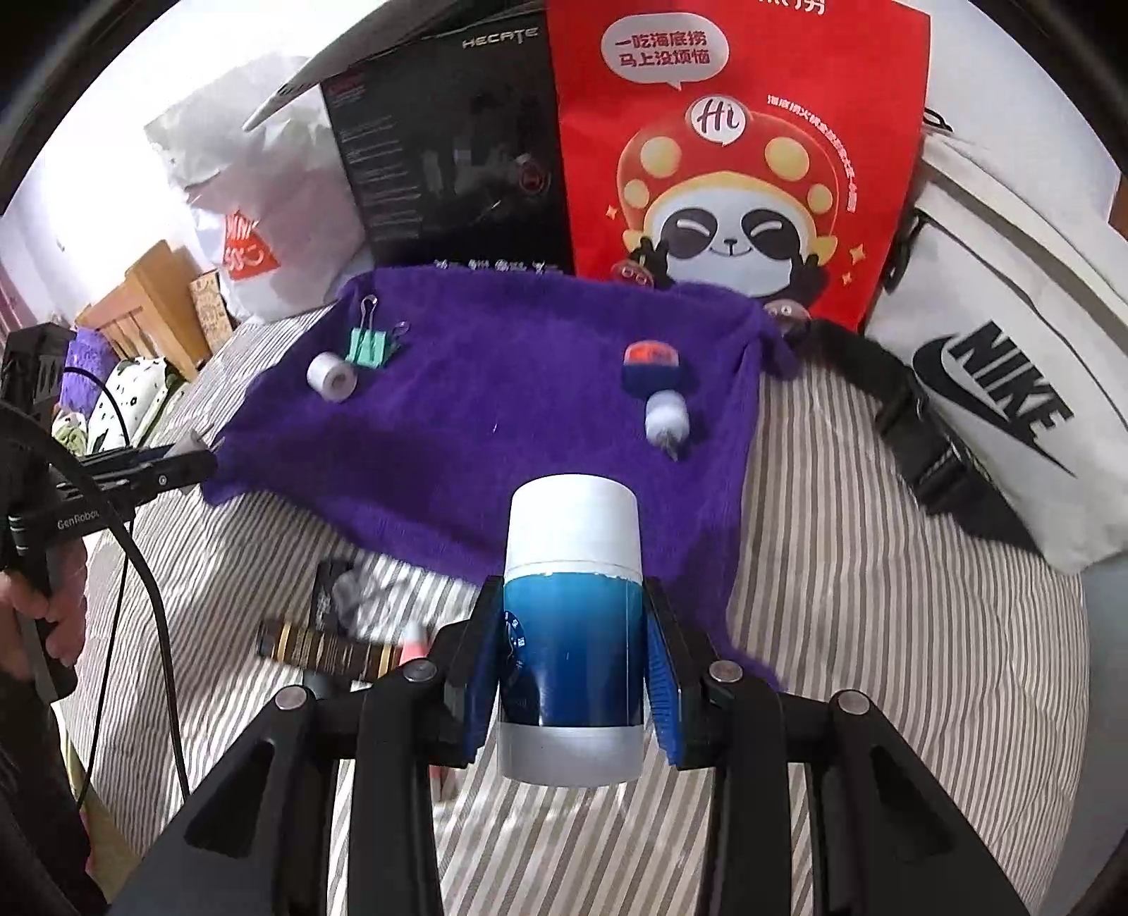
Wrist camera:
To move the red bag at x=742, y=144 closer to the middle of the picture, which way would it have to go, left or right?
left
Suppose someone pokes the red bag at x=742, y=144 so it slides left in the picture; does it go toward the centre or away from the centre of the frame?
toward the centre
